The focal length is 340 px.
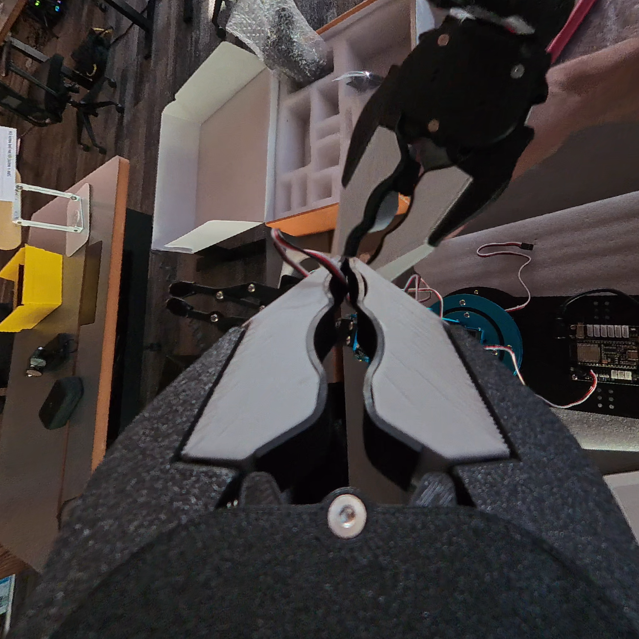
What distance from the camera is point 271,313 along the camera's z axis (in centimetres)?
10.2

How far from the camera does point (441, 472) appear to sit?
2.48 inches

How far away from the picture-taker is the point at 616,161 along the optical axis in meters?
0.364

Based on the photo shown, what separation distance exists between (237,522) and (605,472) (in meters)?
0.469

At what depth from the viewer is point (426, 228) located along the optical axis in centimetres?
18.2

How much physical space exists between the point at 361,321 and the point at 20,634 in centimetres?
8.5

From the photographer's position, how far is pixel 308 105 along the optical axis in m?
0.608

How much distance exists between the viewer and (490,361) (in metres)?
0.082

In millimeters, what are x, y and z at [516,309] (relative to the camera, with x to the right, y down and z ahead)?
(246, -13, 407)

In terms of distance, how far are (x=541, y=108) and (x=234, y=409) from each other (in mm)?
253

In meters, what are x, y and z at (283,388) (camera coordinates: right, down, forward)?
(-0.008, 0.015, 0.079)

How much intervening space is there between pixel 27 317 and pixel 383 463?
155.6cm

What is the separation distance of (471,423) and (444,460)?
0.011 m

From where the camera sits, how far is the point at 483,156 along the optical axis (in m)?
0.164

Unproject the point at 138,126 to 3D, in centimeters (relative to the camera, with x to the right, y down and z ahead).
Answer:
(-139.9, -152.5, 274.1)

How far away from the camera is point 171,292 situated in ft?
0.822

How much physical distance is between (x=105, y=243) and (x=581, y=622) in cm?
128.5

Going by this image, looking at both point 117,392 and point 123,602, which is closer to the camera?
point 123,602

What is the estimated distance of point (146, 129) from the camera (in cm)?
264.8
